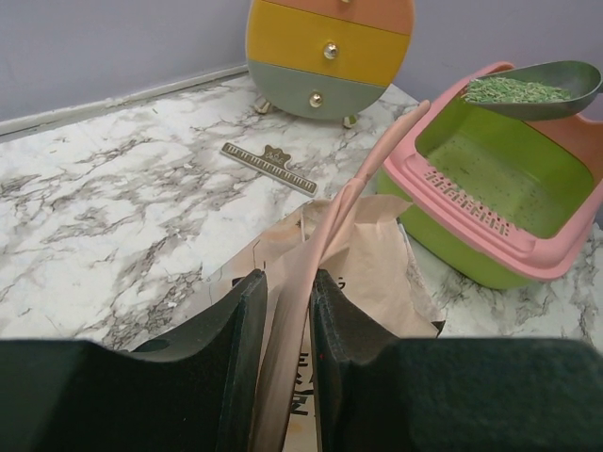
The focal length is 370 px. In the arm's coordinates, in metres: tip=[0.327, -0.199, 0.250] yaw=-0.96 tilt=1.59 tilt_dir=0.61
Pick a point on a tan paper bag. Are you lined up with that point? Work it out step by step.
Tan paper bag: pixel (377, 254)
Going straight down, the gripper lands at: (287, 276)
Offset right in the image ≈ 0.048 m
Offset up in the image ≈ 0.029 m
Image right, in the arm's axes = (cos(yaw), sin(yaw)) = (cos(-0.96), sin(-0.96)) = (0.574, -0.819)
Image up, in the arm's axes = (-sin(yaw), cos(yaw)) = (0.819, 0.574)
Move = offset right * image right + offset up * image up = 0.048 * (0.574, -0.819) + 0.029 * (0.819, 0.574) = (0.051, -0.023) m
New position = tip + move = (0.327, -0.199) + (0.051, -0.023) = (0.378, -0.222) m
Length of the move = sqrt(0.051^2 + (-0.023)^2) = 0.056 m
Lined up (within 0.02 m)? 0.056 >= 0.02, so no
